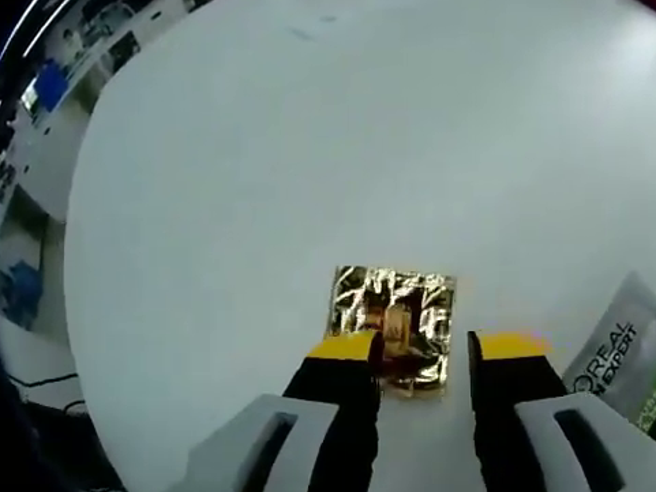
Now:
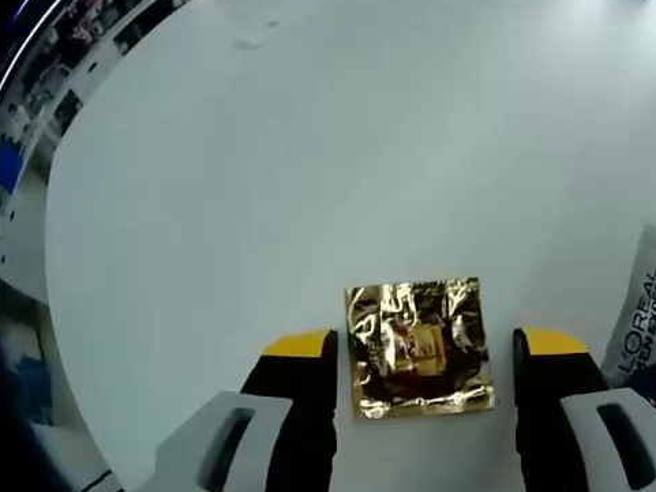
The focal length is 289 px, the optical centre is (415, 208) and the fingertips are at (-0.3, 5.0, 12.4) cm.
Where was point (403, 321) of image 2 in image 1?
[380, 303]
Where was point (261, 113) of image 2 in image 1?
[304, 99]
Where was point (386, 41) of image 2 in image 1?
[433, 55]
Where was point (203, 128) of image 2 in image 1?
[250, 101]
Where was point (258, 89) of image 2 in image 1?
[307, 76]
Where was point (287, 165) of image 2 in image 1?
[316, 150]
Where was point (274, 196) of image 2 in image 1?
[299, 175]
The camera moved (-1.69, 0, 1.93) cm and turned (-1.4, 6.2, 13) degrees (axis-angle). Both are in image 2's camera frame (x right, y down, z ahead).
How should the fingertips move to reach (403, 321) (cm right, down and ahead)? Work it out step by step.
Match in image 1: (380, 303)
Lens distortion: small
With the camera's turn undone = (380, 303) rotated by (1.4, -6.2, -13) degrees = (370, 306)
Parallax in x = 370 - 403 = -33 px
Pixels from centre = 370 - 415 = -45 px
Depth = (focal length × move right - pixels from centre × move ahead) / parallax = (289 × (-1.69) - (-45) × 1.93) / (-33) = (-488.41 - (-86.85)) / (-33) = -401.56 / (-33) = 12.2 cm
Right of the camera ≈ -0.5 cm
Down from the camera ≈ 5.0 cm
From the fingertips = (right, down, depth) - fingertips = (-0.5, 5.0, 12.2) - (-0.3, 5.0, 12.4) = (-0.2, 0.0, -0.2) cm
Between the fingers? yes
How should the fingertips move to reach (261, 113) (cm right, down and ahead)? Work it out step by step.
Match in image 1: (304, 99)
Lens distortion: too large to triangulate
Depth ≈ 18.2 cm
Right of the camera ≈ -11.3 cm
Down from the camera ≈ -6.9 cm
From the fingertips = (right, down, depth) - fingertips = (-11.3, -6.9, 18.2) - (-0.3, 5.0, 12.4) = (-11.0, -11.9, 5.8) cm
Between the fingers? no
